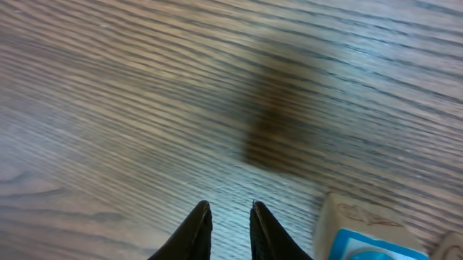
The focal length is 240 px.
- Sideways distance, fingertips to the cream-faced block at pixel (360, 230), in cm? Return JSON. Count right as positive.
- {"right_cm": 5.1}
